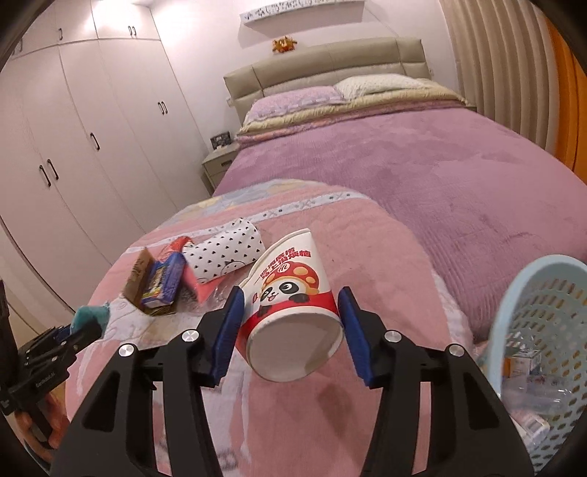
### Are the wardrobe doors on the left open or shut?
The wardrobe doors are shut.

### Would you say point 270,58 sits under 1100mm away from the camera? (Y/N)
N

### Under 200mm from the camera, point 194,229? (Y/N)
N

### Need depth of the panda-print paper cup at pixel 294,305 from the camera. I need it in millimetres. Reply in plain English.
I'd say 100mm.

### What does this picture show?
A black robot gripper is at a cartoon-printed paper cup over a pink cloth with a few small items on it, in a bedroom with a bed and white wardrobes.

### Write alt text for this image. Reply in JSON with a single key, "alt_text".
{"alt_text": "A black gripper at a paper cup with a cartoon animal face, above a pink patterned cloth in a bedroom with a pink-covered bed."}

